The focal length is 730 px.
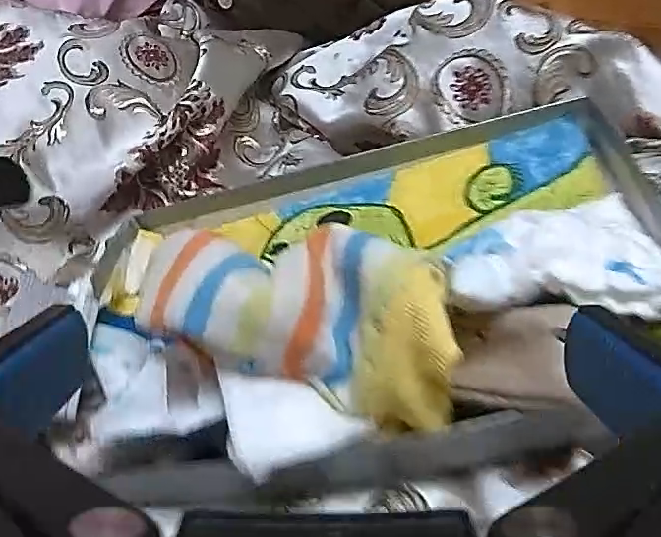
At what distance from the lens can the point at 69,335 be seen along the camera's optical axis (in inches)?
4.80

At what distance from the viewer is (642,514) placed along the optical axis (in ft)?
0.200

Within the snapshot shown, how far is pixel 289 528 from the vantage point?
63mm

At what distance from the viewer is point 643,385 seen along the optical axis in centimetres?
10.1

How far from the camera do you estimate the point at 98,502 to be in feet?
0.216

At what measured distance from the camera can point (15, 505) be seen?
64 mm

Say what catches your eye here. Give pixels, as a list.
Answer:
- limp striped sock [296,304]

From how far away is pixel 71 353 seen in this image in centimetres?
12.2

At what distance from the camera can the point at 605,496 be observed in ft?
0.215

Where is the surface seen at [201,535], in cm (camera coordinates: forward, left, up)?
(6.2, 1.1, -2.4)
